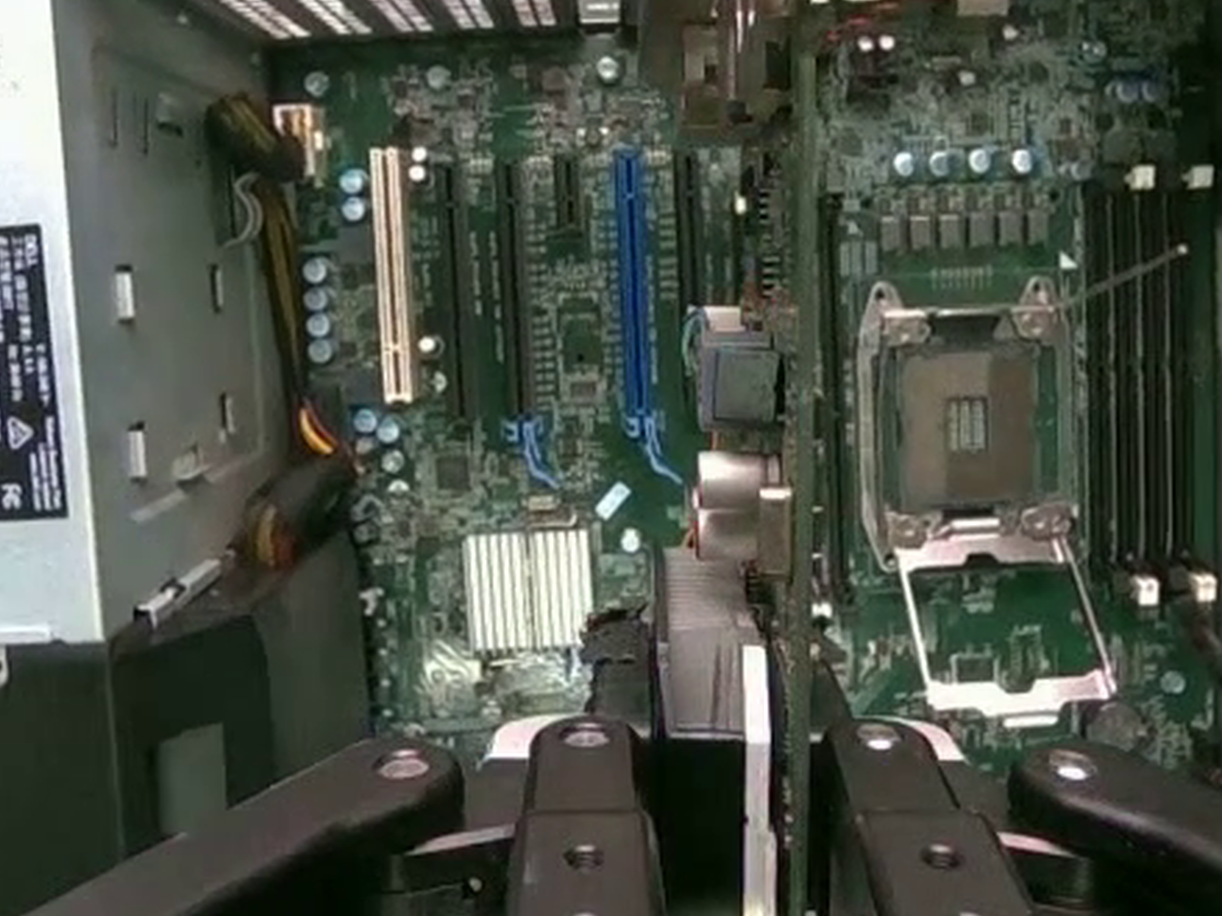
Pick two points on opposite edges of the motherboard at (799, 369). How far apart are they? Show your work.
True size ~ 31.5 cm
Edges: (310, 387), (1208, 354)
Size in the image = sqrt((1208 - 310)**2 + (387 - 354)**2) = 899 px
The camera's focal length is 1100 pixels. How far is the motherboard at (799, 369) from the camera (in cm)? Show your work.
Depth = focal length * true size / size in the image = 1100 * 31.5 / 899 = 38.5 cm
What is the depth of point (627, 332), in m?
0.375
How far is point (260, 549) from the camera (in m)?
0.315
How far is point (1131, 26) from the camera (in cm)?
38.0
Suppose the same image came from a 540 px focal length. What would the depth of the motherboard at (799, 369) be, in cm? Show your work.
Depth = focal length * true size / size in the image = 540 * 31.5 / 899 = 18.9 cm
